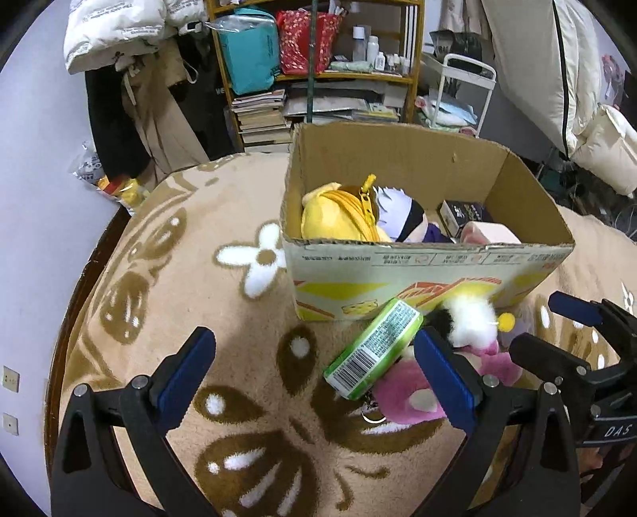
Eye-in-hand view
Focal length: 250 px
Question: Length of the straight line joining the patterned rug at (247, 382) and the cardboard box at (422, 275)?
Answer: I get 15.9 cm.

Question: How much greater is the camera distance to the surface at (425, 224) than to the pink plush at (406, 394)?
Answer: The gap is 8.5 cm.

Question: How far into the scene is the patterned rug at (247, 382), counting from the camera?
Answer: Somewhere near 18.1 cm.

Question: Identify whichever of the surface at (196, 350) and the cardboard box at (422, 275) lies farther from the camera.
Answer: The cardboard box at (422, 275), by depth.

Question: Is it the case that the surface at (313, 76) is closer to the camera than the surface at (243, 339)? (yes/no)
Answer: no

